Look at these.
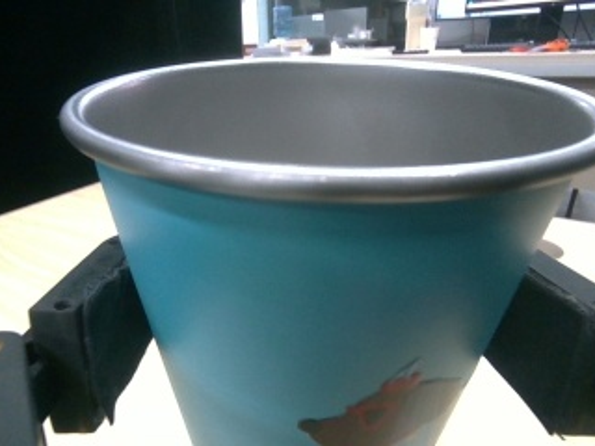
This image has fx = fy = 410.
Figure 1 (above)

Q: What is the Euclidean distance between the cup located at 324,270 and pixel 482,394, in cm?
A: ~22.1 cm
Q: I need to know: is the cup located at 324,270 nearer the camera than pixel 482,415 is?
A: yes
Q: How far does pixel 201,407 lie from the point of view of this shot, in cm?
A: ~7.0 cm
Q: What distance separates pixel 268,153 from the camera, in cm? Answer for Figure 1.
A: ~12.0 cm
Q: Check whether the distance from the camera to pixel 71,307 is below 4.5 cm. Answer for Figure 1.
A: no
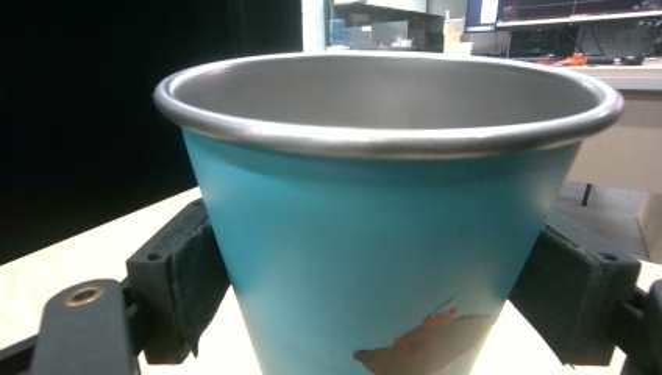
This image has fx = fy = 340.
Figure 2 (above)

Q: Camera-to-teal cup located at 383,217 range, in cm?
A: ~4.5 cm
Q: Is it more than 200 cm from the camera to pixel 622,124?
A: no
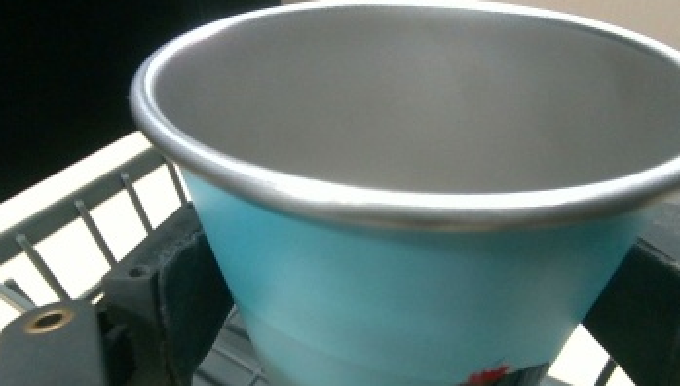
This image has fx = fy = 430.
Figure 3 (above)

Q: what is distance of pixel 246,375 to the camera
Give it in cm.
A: ~18.4 cm
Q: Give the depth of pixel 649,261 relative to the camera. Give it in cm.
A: ~6.9 cm
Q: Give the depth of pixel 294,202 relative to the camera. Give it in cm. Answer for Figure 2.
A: ~4.7 cm
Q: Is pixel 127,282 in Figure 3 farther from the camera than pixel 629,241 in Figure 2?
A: no
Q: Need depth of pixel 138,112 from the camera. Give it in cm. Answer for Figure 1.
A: ~8.5 cm
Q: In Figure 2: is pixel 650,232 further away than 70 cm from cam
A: yes
